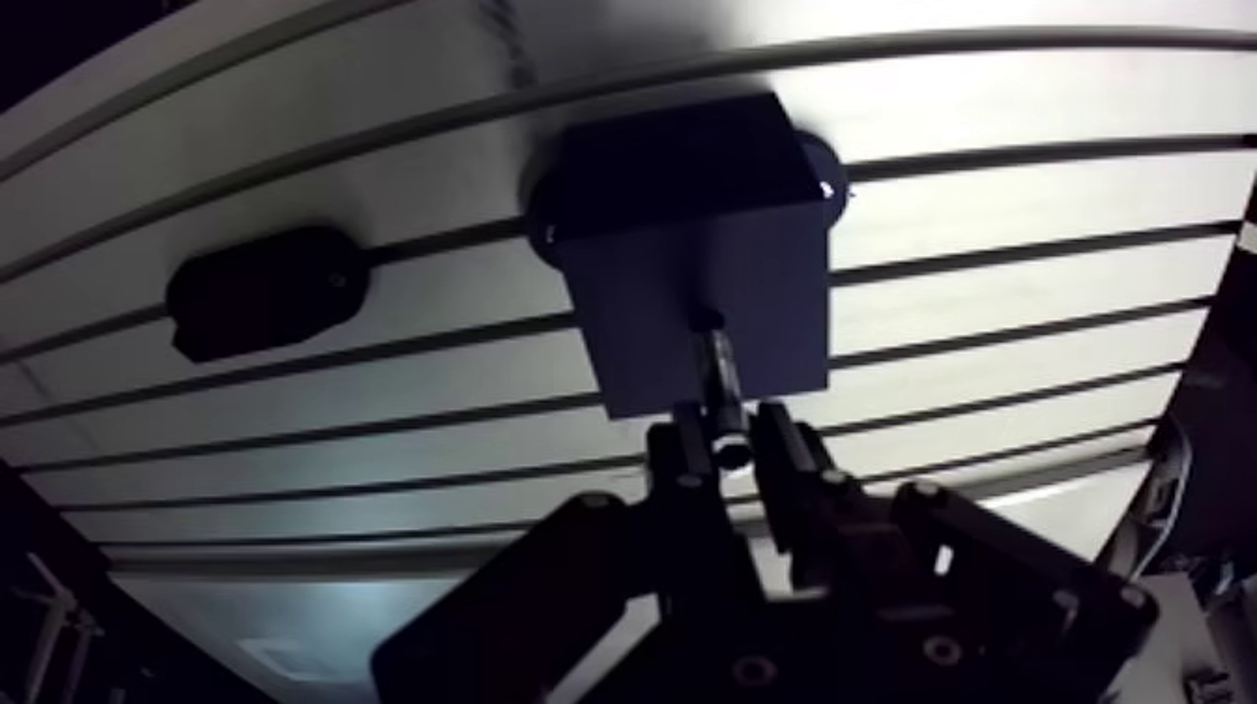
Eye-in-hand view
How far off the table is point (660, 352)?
Point (660, 352) is 2.8 in above the table.
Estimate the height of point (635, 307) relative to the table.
Relative to the table, the height of point (635, 307) is 2.8 in.
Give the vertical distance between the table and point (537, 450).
Relative to the table, the height of point (537, 450) is 0.0 in.
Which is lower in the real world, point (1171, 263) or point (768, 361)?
Of point (1171, 263) and point (768, 361), point (1171, 263) is lower.
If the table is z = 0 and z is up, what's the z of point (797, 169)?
Measured up from the table, point (797, 169) is at 2.1 in.
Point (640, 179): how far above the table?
Point (640, 179) is 1.8 in above the table.
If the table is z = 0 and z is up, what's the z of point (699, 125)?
Point (699, 125) is 0.7 in above the table.
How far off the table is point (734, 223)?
Point (734, 223) is 2.7 in above the table.
